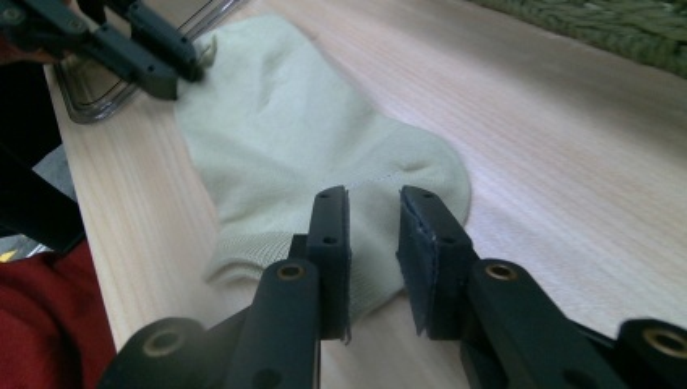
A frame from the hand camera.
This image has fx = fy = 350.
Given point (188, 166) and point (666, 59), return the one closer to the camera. point (666, 59)
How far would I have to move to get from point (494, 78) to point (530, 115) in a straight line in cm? 2.1
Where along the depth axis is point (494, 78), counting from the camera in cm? 12.7
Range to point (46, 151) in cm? 130.7
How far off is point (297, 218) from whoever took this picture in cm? 11.6
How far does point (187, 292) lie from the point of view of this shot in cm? 13.6
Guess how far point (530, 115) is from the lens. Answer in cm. 11.6
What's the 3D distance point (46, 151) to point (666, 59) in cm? 170.8
